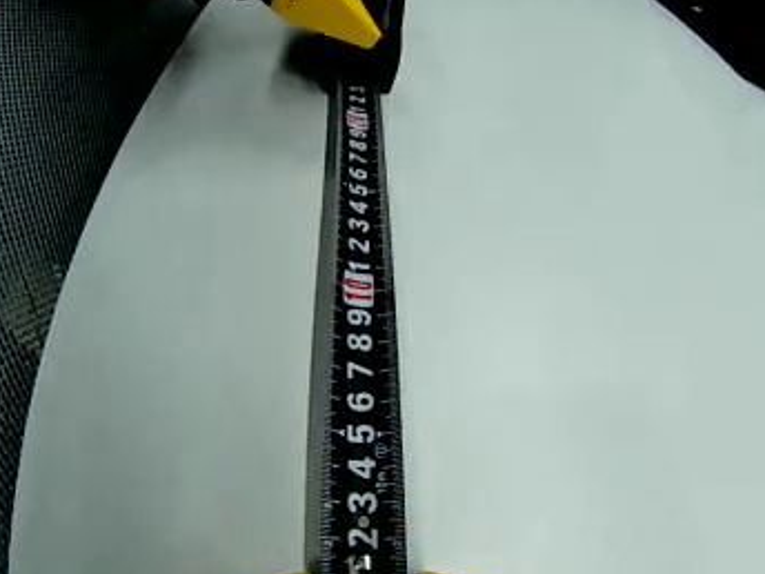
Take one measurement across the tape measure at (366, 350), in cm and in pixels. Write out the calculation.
True size ≈ 2.4 cm
Edge pixels: (323, 350), (396, 350)
Apparent size = 396 - 323 = 73 px
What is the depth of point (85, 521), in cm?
12.9
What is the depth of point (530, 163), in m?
0.21
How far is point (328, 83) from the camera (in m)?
0.23
